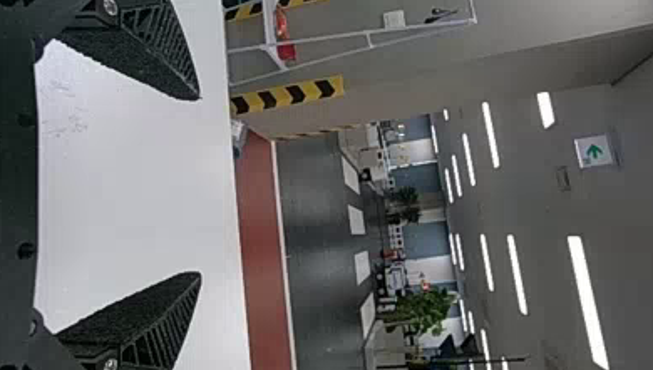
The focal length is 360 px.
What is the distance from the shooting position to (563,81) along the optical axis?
96.21 inches

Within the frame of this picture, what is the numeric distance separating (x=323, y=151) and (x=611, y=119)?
3592 millimetres

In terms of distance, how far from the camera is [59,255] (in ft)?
0.98

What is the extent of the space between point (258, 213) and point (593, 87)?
285.9 centimetres

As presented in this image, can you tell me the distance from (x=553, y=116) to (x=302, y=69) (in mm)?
2856

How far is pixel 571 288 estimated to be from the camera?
12.419ft

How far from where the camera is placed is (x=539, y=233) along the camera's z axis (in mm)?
4555

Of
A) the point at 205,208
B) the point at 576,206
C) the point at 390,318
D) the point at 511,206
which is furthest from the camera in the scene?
the point at 390,318

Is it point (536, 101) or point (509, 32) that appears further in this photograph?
point (536, 101)

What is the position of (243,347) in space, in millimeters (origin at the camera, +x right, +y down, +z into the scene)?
(-125, 246, 554)

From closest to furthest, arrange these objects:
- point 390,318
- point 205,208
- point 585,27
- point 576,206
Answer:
point 205,208 → point 585,27 → point 576,206 → point 390,318

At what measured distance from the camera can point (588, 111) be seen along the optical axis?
2.95 metres

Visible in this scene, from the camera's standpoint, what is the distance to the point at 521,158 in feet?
15.87

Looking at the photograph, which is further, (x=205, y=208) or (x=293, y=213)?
(x=293, y=213)

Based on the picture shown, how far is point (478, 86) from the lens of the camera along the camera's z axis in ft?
7.86

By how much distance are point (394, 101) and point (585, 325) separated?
125.23 inches

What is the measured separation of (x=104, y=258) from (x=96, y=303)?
1.55 inches

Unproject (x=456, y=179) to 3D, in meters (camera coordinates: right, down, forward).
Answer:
(3.249, -0.126, 8.958)

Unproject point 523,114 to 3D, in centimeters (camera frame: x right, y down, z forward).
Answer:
(253.3, -90.6, 455.1)

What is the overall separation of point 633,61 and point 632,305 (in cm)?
186.5

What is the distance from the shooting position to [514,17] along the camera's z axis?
199.8cm

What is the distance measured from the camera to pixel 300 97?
2294 millimetres

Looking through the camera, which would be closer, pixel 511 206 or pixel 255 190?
pixel 255 190
